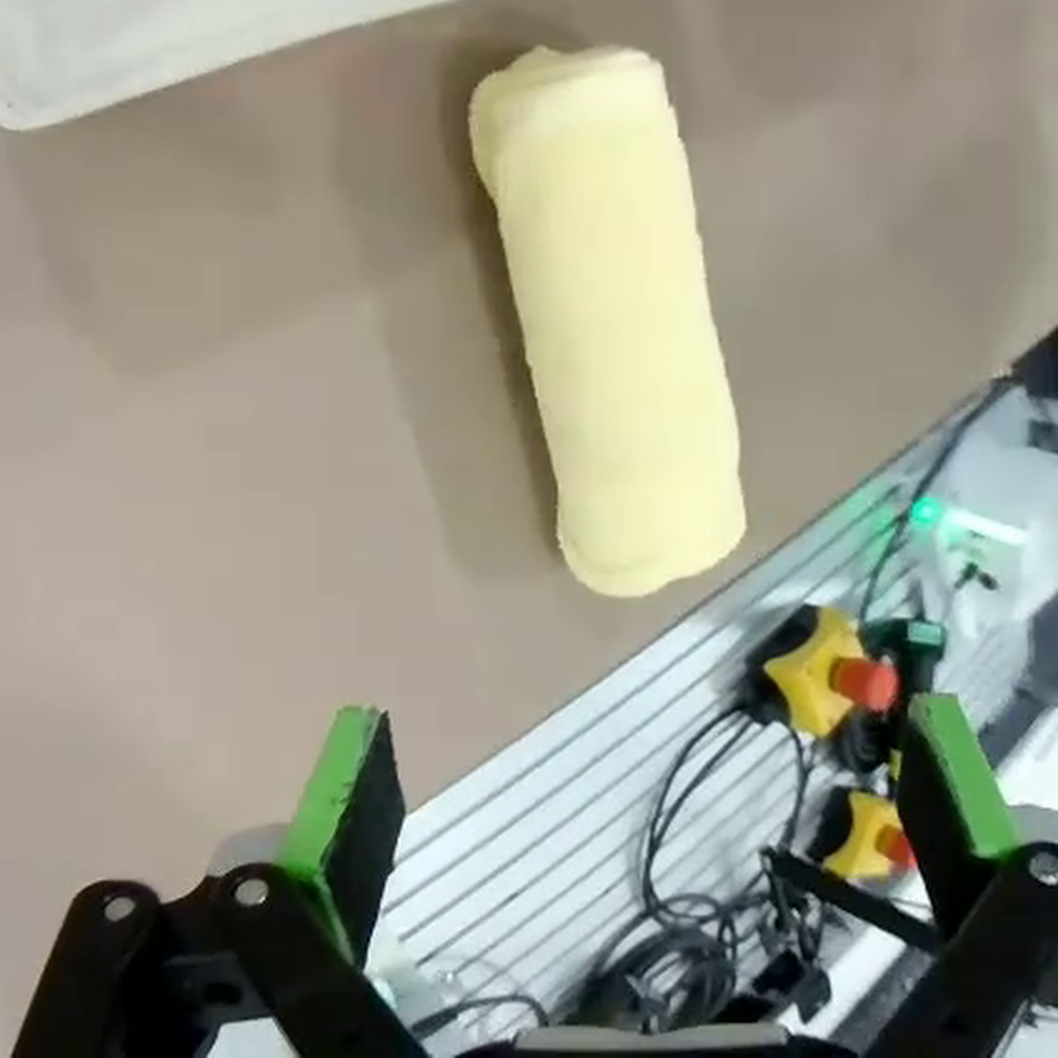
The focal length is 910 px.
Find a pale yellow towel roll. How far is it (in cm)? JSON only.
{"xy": [579, 156], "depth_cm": 30.4}
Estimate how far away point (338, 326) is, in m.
0.320
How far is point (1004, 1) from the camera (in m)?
0.582
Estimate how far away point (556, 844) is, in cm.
62.6
